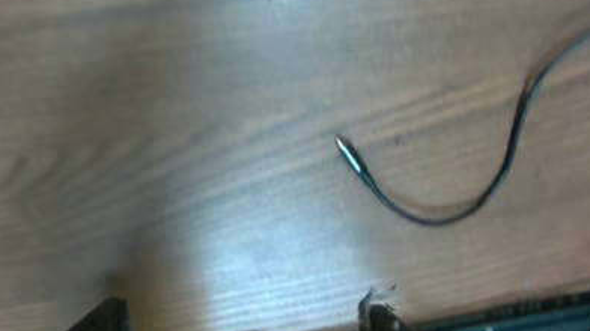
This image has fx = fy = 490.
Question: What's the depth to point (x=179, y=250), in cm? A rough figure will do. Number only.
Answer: 38

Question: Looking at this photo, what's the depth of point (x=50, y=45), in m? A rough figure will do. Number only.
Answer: 0.32

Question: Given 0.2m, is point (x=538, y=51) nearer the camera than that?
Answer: No

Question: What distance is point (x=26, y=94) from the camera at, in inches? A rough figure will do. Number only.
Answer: 13

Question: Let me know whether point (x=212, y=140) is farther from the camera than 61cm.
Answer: No

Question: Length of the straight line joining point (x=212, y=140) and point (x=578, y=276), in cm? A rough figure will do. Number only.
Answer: 35

